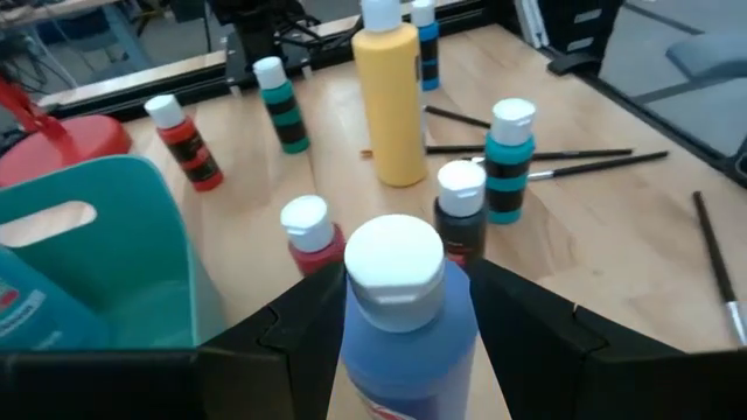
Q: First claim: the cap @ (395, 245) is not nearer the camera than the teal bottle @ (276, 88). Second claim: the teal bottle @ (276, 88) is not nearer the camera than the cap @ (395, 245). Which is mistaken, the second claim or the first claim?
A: the first claim
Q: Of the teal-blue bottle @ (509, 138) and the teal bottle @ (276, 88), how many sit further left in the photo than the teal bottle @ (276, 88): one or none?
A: none
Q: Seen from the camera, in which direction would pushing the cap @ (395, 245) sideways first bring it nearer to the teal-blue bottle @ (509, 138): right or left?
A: right
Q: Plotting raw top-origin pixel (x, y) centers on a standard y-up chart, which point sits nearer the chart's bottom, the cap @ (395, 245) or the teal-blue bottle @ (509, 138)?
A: the teal-blue bottle
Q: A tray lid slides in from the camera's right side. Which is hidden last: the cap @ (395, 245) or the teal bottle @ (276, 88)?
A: the teal bottle
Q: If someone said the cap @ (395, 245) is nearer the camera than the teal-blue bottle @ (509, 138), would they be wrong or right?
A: right
